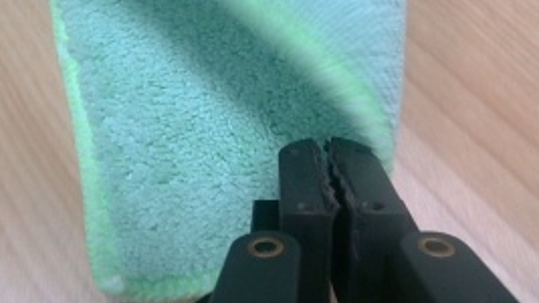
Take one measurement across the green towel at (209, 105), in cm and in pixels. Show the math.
Actual size ≈ 8.7 cm
Opposite edges: (69, 105), (398, 105)
Size in pixels = 398 - 69 = 329 px
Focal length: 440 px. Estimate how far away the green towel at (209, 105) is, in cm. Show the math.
Depth = focal length · actual size / size in pixels = 440 · 8.7 / 329 = 11.6 cm
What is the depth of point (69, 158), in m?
0.115
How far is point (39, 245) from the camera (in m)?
0.114
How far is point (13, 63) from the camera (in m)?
0.138
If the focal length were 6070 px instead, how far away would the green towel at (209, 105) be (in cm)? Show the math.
Depth = focal length · actual size / size in pixels = 6070 · 8.7 / 329 = 160.5 cm
